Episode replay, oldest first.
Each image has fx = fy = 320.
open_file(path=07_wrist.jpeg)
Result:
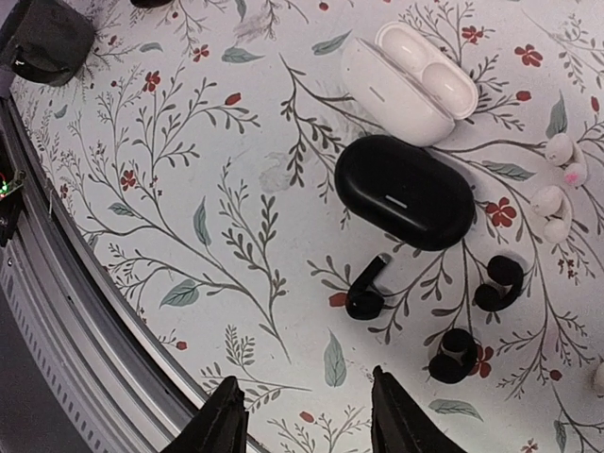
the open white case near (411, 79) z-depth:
137mm
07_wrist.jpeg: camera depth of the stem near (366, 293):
145mm
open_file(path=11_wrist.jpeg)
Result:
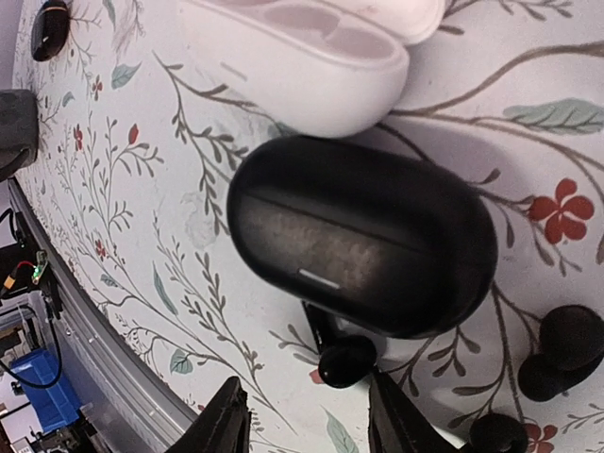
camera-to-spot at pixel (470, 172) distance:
67mm
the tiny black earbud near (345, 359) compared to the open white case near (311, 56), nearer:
The open white case
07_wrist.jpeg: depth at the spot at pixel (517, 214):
133mm
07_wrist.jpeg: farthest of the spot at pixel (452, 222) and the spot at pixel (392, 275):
The spot at pixel (392, 275)
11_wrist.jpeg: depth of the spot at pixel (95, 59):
145mm
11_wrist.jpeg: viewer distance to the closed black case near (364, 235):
60mm
